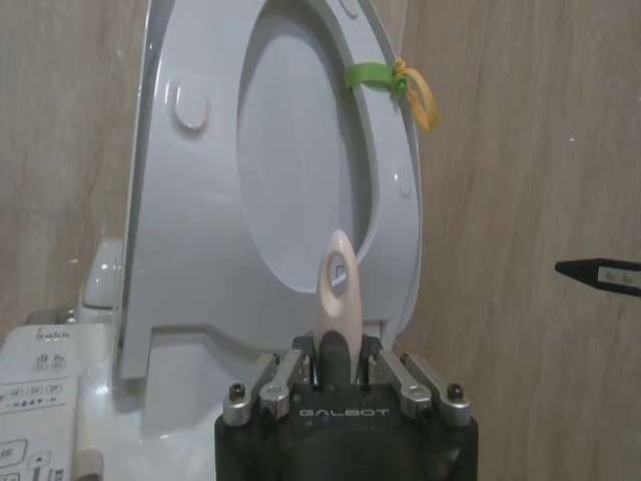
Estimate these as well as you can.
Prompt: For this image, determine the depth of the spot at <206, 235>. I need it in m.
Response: Around 0.312 meters

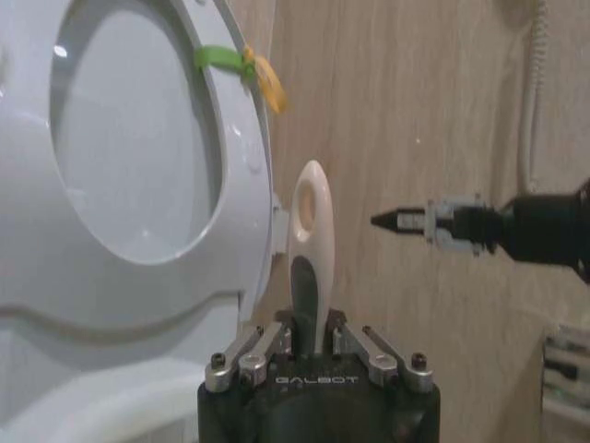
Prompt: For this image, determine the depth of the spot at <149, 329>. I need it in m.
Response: Around 0.386 meters

